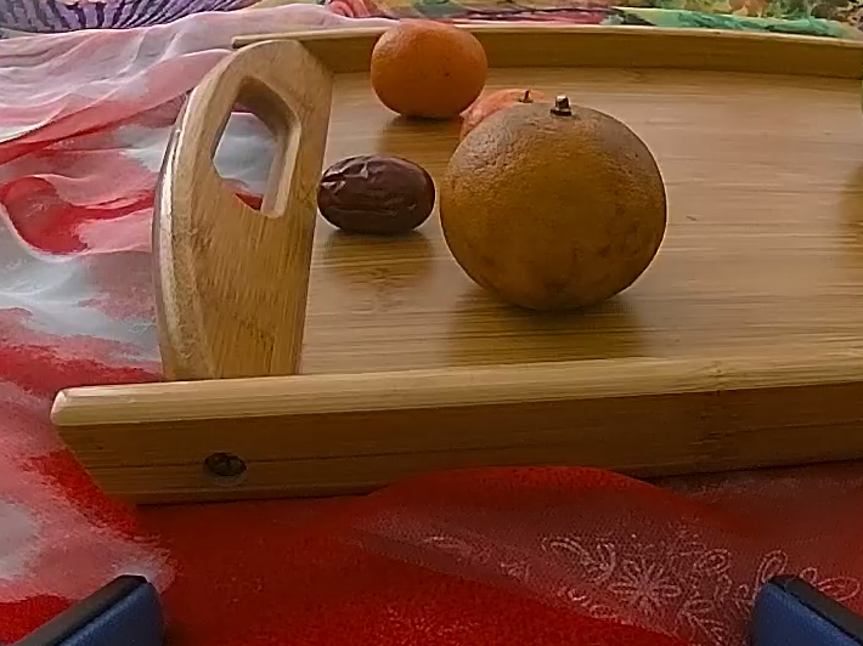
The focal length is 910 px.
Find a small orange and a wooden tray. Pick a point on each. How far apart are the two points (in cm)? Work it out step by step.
Small orange: at (430, 68), depth ≈ 29.5 cm
Wooden tray: at (822, 304), depth ≈ 21.5 cm
Gap in the image plane ≈ 13.2 cm
Depth gap = 29.5 - 21.5 = 8.0 cm
Distance = √(gap in the image plane² + depth gap²) = √(13.2² + 8.0²) = 15.4 cm
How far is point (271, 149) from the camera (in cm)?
28.8
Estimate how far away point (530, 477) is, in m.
0.161
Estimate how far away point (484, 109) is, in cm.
31.9
